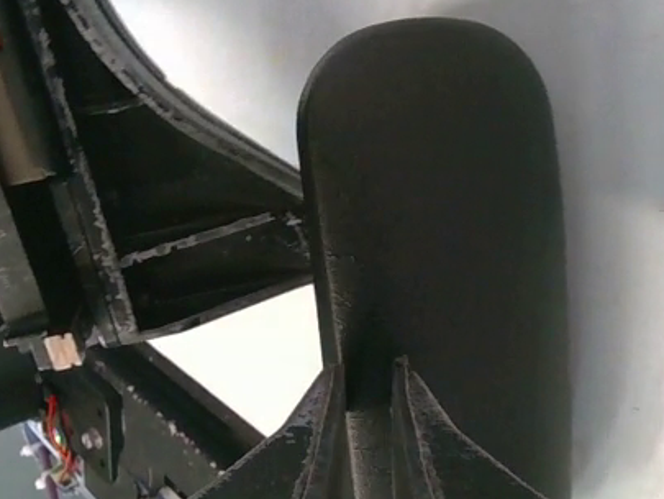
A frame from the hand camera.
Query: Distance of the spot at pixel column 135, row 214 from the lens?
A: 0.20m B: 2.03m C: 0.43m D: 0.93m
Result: A
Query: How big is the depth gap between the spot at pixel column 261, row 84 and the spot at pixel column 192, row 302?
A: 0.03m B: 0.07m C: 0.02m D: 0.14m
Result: B
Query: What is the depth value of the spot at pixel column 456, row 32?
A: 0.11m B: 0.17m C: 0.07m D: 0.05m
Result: B
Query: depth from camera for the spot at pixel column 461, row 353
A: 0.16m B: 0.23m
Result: A
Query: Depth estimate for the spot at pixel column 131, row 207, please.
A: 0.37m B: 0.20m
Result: B
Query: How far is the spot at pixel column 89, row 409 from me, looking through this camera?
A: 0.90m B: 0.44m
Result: B
